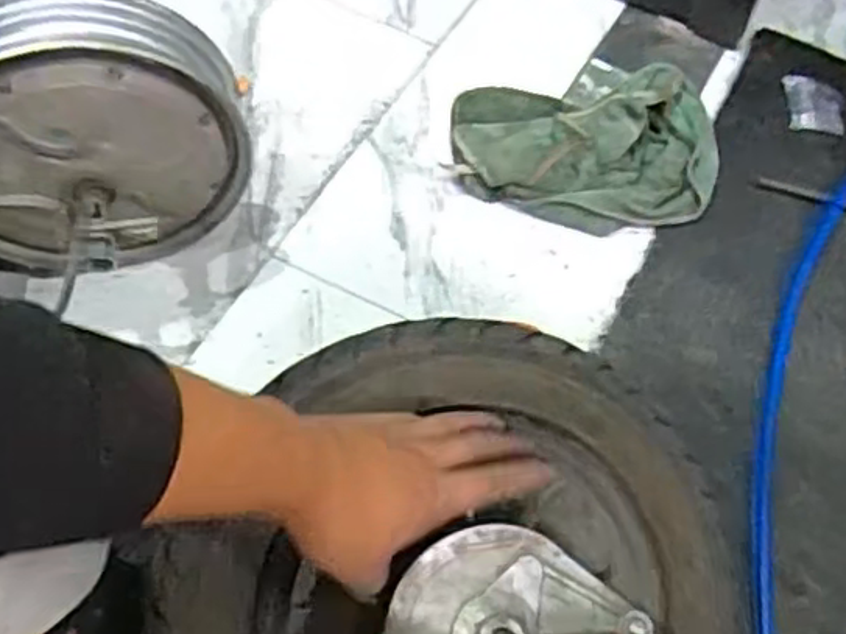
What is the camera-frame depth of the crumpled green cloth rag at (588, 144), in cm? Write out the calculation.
Edge pixels: (459, 170), (715, 133)
Real size across the view ≈ 27.0 cm
Apparent size = √((715 - 459)² + (170 - 133)²) = 259 px
Focal length ≈ 960 px
Depth = focal length · real size / apparent size = 960 · 27.0 / 259 = 100.1 cm
